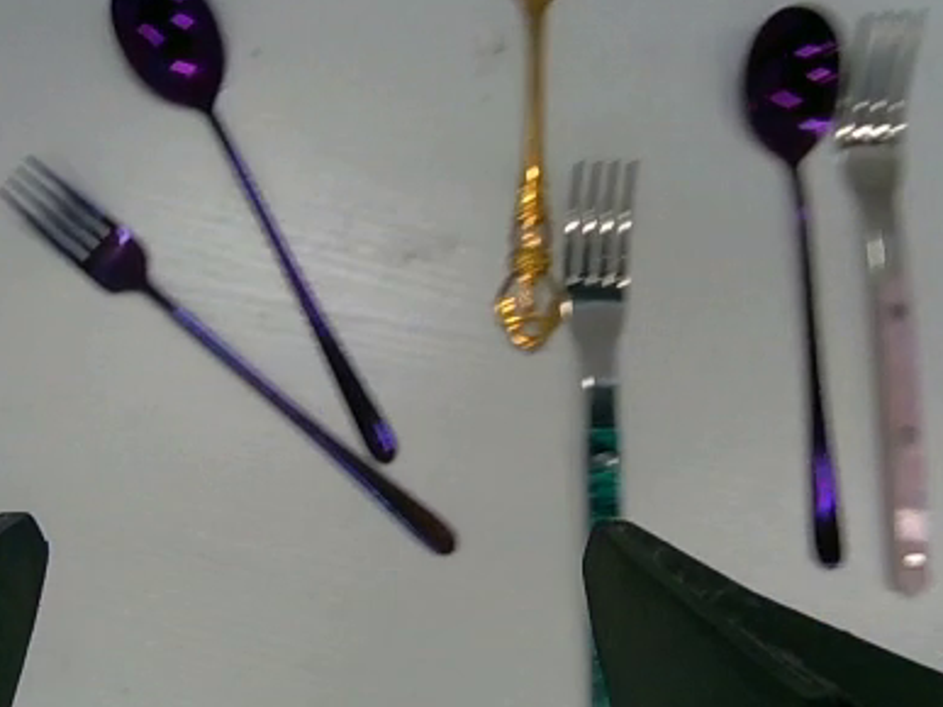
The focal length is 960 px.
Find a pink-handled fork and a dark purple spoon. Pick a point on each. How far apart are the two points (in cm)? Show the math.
Pink-handled fork: at (893, 296), depth ≈ 35.5 cm
Dark purple spoon: at (802, 245), depth ≈ 36.3 cm
Offset across the image ≈ 3.7 cm
Depth offset = 36.3 - 35.5 = 0.8 cm
Straight-line distance = sqrt(offset across the image^2 + depth offset^2) = sqrt(3.7^2 + 0.8^2) = 3.8 cm
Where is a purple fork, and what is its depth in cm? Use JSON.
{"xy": [225, 352], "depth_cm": 35.9}
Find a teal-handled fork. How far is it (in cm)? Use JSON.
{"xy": [600, 391], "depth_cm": 35.7}
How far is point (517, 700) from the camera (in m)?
0.348
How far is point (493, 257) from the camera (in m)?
0.364
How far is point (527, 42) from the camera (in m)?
0.373
